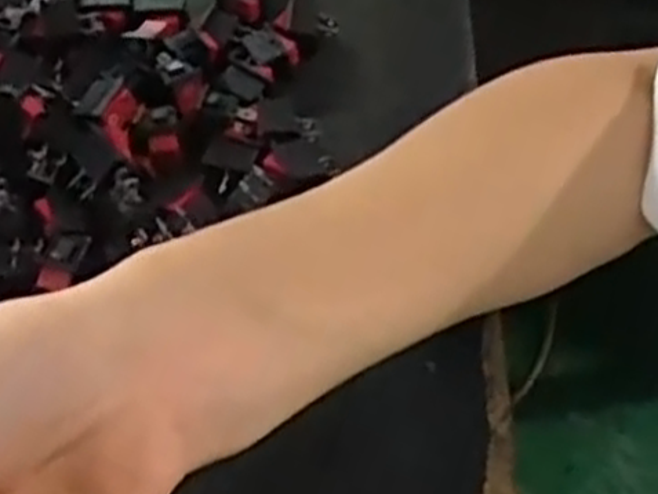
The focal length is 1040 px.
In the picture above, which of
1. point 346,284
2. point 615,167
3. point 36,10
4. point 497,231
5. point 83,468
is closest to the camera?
point 83,468

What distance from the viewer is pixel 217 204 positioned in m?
0.34

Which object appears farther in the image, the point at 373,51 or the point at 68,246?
the point at 373,51

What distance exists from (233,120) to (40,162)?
0.07 m

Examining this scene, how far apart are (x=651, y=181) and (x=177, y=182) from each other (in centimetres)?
15.4

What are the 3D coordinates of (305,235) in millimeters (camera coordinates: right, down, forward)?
(-6, -3, 267)

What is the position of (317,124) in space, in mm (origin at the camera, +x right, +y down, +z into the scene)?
(-4, -44, 371)

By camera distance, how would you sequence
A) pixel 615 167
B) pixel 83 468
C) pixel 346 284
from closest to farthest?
pixel 83 468, pixel 346 284, pixel 615 167

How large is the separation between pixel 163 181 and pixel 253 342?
0.390ft

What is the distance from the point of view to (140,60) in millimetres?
378

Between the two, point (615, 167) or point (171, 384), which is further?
point (615, 167)

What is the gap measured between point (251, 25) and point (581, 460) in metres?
0.82

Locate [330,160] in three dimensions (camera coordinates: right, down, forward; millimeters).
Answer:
(0, -30, 361)

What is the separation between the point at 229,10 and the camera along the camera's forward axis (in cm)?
40.3

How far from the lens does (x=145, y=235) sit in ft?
1.07

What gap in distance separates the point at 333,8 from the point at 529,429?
2.565 feet

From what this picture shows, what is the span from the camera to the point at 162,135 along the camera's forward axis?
35.5 cm

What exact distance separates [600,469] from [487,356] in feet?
2.73

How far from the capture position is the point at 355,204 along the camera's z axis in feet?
0.92

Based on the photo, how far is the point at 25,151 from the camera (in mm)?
348

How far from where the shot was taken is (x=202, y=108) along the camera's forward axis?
359 mm

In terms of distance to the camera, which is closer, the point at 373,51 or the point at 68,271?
the point at 68,271

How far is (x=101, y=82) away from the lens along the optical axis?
0.37 m
